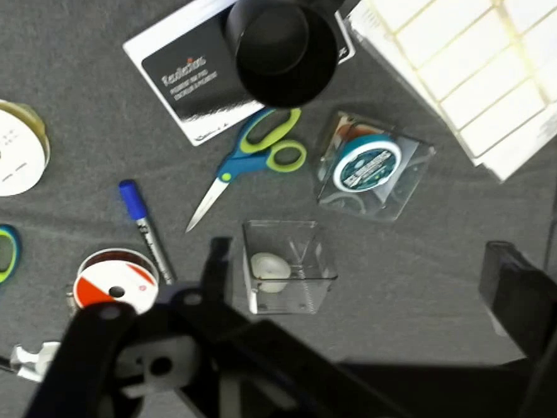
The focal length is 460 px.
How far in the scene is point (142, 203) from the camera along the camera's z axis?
1.745 feet

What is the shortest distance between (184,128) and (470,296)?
0.529 meters

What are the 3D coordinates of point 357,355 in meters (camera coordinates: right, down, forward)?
(0.132, 0.245, 0.772)

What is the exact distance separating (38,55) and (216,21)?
17.1 cm

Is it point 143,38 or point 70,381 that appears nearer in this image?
point 70,381

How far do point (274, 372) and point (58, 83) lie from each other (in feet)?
1.485

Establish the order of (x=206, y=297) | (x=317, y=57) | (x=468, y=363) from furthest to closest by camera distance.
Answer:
1. (x=468, y=363)
2. (x=317, y=57)
3. (x=206, y=297)

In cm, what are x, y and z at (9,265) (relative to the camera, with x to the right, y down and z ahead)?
(-32.1, 6.7, 55.1)

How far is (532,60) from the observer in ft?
1.739

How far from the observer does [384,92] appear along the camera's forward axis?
1.700 ft

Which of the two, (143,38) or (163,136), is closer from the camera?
(143,38)

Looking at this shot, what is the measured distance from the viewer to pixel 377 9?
468 millimetres

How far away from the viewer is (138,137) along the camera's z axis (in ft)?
1.627

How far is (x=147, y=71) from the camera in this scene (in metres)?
0.446

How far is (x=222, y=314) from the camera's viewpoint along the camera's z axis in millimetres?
109

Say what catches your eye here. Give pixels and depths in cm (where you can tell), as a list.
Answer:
- clear square open container (310,295)
- clear box (397,201)
- black mug (283,53): 42.9 cm

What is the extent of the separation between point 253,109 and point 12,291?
37.9 centimetres

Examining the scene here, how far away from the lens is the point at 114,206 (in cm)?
53.5
